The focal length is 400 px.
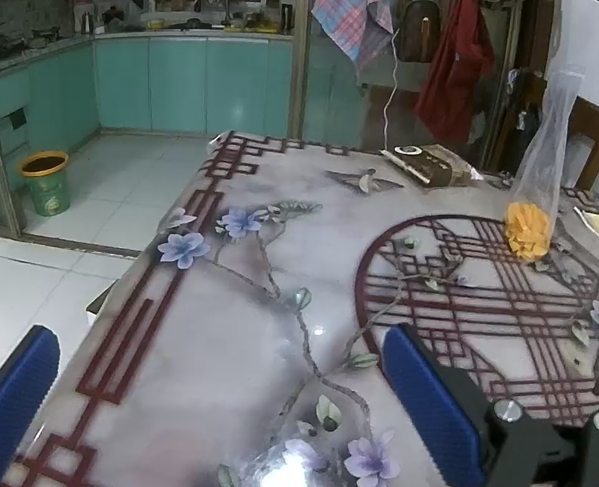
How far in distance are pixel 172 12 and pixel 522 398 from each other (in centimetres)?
316.5

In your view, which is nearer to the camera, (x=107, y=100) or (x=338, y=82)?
(x=338, y=82)

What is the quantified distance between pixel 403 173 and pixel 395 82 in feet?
1.873

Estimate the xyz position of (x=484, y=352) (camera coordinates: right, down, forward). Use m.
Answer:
(0.191, 0.110, 0.365)

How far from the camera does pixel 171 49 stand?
2.318 metres

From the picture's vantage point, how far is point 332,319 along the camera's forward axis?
384mm

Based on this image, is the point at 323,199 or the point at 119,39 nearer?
the point at 323,199

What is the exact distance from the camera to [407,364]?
105 millimetres

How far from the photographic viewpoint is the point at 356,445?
10.85 inches

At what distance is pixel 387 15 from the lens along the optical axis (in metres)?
0.989

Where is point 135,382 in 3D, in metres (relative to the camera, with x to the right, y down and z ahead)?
(-0.128, 0.115, 0.291)

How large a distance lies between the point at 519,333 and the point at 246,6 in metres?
2.928

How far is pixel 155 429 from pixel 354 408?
0.510 feet

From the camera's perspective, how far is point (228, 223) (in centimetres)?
50.0

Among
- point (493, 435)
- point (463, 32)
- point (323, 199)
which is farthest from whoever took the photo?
point (463, 32)

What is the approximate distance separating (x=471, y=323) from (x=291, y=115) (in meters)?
0.959

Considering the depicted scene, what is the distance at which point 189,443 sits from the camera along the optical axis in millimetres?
257

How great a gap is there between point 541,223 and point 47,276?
5.303ft

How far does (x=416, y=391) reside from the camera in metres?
0.100

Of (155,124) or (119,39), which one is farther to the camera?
(155,124)

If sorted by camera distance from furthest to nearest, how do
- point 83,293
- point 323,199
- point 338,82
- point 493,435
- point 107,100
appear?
point 107,100 > point 83,293 > point 338,82 > point 323,199 > point 493,435

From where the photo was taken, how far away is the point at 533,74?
960 millimetres

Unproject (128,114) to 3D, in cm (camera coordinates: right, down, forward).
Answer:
(-121.5, -93.1, 258.1)
